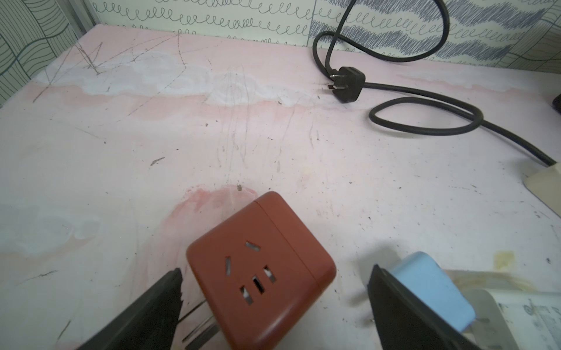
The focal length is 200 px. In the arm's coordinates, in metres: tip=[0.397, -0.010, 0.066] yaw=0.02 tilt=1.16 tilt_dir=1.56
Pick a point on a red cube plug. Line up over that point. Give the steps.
Red cube plug: pixel (261, 272)
Spot straight below the gripper: (276, 281)
Gap right in the picture ≈ -0.007 m
Gap up in the picture ≈ 0.001 m
Picture right, in the arm's axes = (cos(yaw), sin(yaw)) = (cos(0.02), sin(0.02)) = (1.000, 0.020)
Picture up, in the arm's axes = (-sin(yaw), cos(yaw)) = (-0.020, 1.000)
Move = gap right × picture right + gap up × picture up = -0.007 × (1.000, 0.020) + 0.001 × (-0.020, 1.000) = (-0.007, 0.001) m
Target = tip + move = (0.397, -0.010) + (-0.007, 0.001) = (0.390, -0.009) m
Length of the move = √((-0.007)² + 0.001²) = 0.007 m
Lined up to begin with (within 0.02 m)? 0.007 < 0.02, so yes
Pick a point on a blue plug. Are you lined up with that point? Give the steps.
Blue plug: pixel (430, 290)
Spot straight below the gripper: (276, 281)
Gap right in the picture ≈ 0.098 m
Gap up in the picture ≈ 0.001 m
Picture right, in the arm's axes = (cos(yaw), sin(yaw)) = (cos(0.02), sin(0.02)) = (1.000, 0.020)
Picture up, in the arm's axes = (-sin(yaw), cos(yaw)) = (-0.020, 1.000)
Move = gap right × picture right + gap up × picture up = 0.098 × (1.000, 0.020) + 0.001 × (-0.020, 1.000) = (0.098, 0.003) m
Target = tip + move = (0.397, -0.010) + (0.098, 0.003) = (0.495, -0.007) m
Length of the move = √(0.098² + 0.003²) = 0.098 m
Lined up (within 0.02 m)? 0.098 ≥ 0.02, so no
